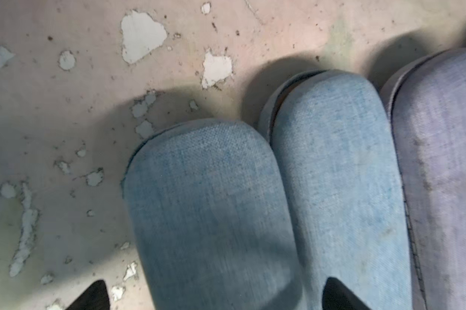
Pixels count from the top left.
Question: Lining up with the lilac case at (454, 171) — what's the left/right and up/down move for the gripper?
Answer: About 10.7 cm to the right and 2.5 cm up.

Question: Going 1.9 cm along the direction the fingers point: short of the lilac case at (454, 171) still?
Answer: Yep

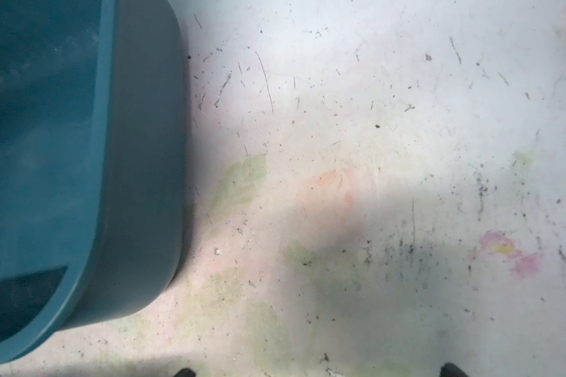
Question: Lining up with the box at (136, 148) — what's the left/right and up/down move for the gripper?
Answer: About 8.4 cm to the left and 6.2 cm up.

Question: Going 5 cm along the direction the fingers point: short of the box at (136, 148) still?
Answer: Yep

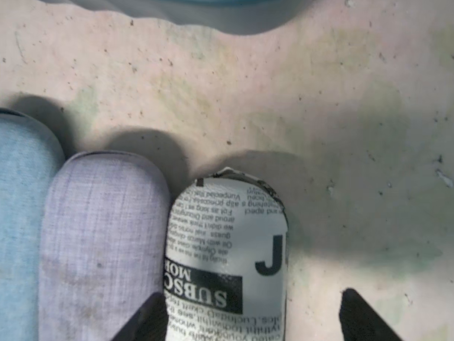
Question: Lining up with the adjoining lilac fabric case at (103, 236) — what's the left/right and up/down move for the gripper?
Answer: About 6.6 cm to the left and 0.5 cm up.

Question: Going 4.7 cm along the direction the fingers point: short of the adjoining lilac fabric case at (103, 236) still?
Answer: Nope

